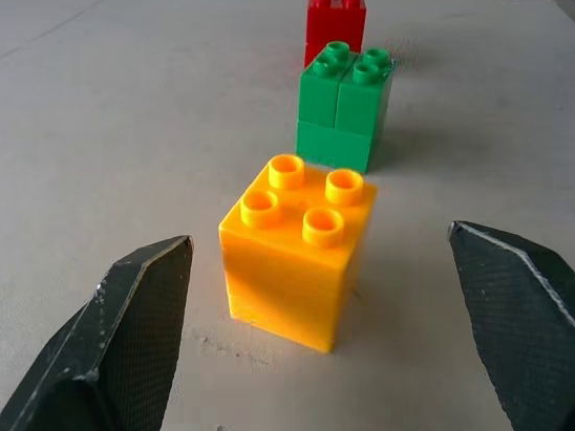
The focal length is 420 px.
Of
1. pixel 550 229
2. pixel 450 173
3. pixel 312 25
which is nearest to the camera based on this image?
pixel 550 229

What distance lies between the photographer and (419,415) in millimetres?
99

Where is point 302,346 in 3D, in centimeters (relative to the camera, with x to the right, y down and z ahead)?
(0.4, 3.7, 11.6)

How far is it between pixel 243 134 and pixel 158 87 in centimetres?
7.2

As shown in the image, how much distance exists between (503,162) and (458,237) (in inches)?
4.06

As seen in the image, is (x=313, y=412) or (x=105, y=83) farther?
(x=105, y=83)

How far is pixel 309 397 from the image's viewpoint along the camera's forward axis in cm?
10.5

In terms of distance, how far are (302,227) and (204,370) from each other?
0.157 ft

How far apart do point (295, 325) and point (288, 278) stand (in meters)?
0.019

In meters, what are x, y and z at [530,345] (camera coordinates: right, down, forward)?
(0.041, 0.022, 0.069)

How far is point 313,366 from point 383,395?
0.77 inches

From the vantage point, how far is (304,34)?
293 mm

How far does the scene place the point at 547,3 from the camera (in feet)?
1.159

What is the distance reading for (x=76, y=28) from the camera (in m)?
0.302

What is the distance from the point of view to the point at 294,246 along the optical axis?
96 mm

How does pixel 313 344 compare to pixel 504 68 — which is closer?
pixel 313 344

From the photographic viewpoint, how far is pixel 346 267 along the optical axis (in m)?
0.095

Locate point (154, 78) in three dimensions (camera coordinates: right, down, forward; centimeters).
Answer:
(-7.8, -8.1, 24.3)

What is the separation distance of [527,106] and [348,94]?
0.123 m

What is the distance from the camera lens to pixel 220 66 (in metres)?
0.255

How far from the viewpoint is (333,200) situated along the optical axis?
0.106m

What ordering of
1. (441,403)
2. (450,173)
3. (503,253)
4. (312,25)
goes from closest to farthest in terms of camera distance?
(503,253) → (441,403) → (450,173) → (312,25)

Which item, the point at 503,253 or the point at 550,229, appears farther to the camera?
the point at 550,229
